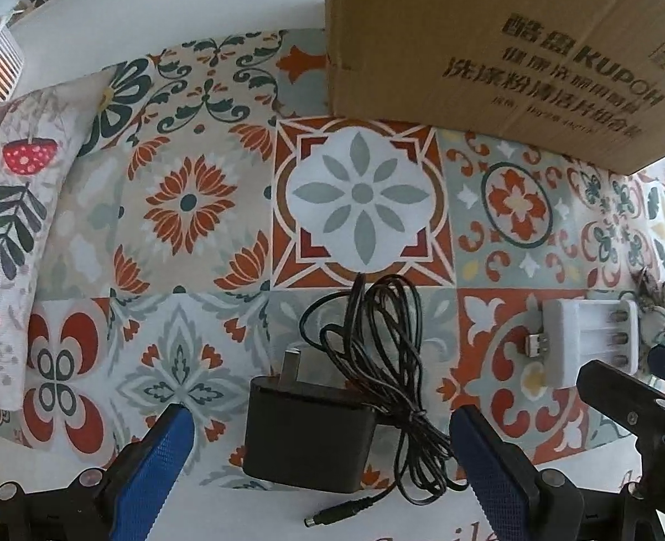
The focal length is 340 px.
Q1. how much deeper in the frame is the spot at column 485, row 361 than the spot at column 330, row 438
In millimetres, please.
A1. 33 mm

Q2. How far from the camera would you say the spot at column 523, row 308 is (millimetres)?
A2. 162 mm

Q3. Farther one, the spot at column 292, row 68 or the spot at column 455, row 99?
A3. The spot at column 292, row 68

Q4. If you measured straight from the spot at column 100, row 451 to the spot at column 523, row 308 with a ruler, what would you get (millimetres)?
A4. 251 mm

